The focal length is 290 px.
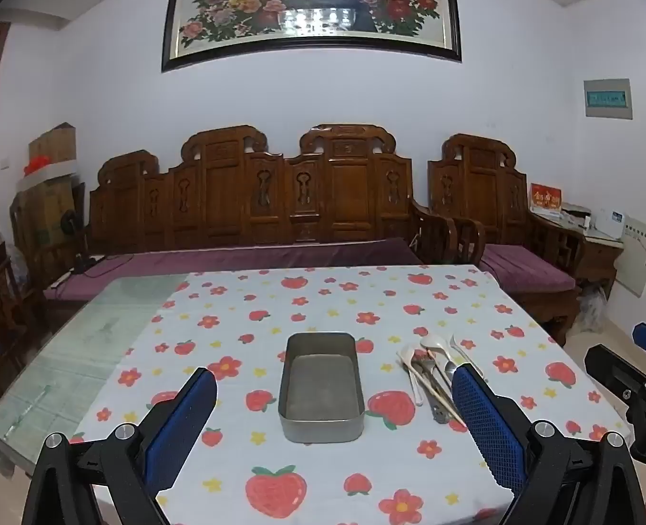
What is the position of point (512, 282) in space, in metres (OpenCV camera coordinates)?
(0.790, 0.070, 1.041)

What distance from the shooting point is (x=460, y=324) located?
63.0cm

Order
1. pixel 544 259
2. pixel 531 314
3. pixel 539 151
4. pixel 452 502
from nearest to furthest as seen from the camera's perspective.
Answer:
1. pixel 452 502
2. pixel 531 314
3. pixel 544 259
4. pixel 539 151

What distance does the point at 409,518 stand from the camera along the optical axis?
23.9cm

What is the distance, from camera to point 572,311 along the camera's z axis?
1.080 m

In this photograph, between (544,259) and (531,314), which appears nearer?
(531,314)

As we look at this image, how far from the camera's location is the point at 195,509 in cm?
24.7

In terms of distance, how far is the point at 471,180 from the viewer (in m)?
1.529

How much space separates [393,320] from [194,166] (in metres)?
1.443

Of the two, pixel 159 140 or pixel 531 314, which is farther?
pixel 159 140

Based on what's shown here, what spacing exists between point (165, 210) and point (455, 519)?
1847mm

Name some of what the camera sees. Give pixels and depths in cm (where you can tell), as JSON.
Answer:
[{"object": "table", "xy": [73, 367]}, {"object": "empty metal tin", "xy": [321, 389], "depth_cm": 46.5}, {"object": "carved wooden sofa", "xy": [259, 210], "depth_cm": 156.6}]

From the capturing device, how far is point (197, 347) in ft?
1.891

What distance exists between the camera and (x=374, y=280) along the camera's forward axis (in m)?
0.868

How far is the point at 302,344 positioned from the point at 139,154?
1.701 metres

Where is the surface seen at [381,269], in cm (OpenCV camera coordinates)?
(19.0, 2.2, 94.5)

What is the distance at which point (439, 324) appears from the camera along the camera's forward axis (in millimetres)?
637

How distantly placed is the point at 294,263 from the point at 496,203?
1.260 m
